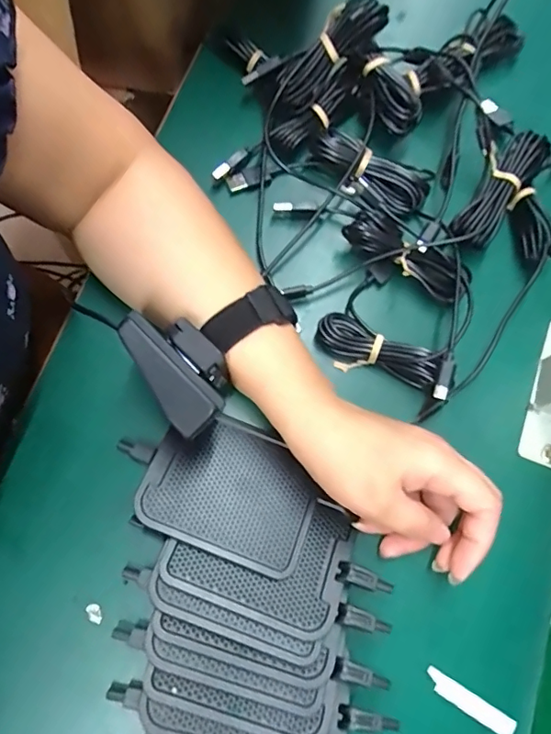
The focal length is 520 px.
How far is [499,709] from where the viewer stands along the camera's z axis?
11.79 inches

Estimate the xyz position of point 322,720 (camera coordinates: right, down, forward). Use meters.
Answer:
(0.025, 0.186, 0.275)

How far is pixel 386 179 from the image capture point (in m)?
0.369

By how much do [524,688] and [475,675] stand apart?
0.029 meters

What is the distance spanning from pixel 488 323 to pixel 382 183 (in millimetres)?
127

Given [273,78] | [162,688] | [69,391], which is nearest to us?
[162,688]

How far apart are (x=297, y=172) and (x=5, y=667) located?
353mm

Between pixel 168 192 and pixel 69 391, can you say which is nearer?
pixel 168 192

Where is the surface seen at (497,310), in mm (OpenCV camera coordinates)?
(159, -41, 376)

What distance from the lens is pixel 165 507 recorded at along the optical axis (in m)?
0.301

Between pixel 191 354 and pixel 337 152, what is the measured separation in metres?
0.193

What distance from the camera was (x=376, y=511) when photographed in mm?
271

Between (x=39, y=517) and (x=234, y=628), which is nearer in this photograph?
(x=234, y=628)

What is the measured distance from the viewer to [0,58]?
0.219 meters

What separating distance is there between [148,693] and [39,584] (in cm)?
8.8

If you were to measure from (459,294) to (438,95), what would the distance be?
0.160 meters

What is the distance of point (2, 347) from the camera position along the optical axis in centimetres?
26.3

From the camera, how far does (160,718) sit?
269 millimetres

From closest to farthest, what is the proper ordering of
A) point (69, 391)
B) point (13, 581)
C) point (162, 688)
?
point (162, 688) → point (13, 581) → point (69, 391)

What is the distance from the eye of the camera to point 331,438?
0.277 m

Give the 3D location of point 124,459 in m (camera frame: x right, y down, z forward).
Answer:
(-0.096, 0.059, 0.332)

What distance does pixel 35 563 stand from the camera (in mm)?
307

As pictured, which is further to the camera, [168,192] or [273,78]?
[273,78]
